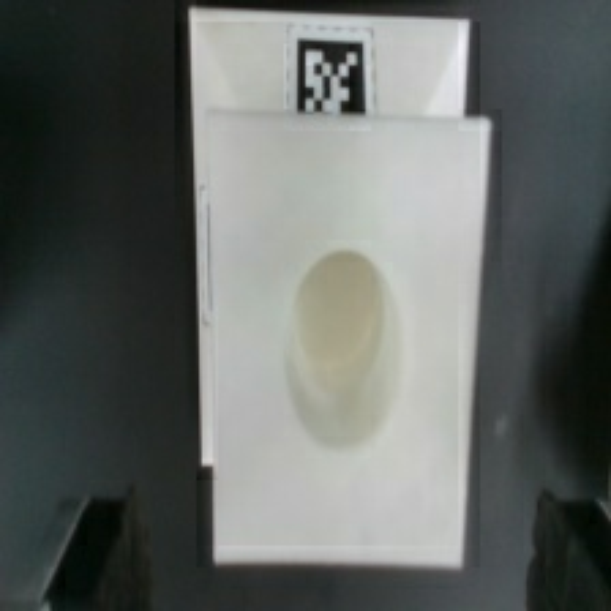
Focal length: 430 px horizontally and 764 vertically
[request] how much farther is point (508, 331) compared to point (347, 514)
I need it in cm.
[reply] roughly 6.4 centimetres
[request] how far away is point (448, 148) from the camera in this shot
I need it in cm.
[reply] roughly 8.7 centimetres
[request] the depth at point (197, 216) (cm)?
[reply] roughly 15.0 centimetres
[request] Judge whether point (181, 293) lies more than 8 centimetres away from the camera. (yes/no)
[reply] yes
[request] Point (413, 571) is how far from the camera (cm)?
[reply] roughly 17.4 centimetres
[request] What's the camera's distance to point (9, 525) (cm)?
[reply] roughly 16.5 centimetres
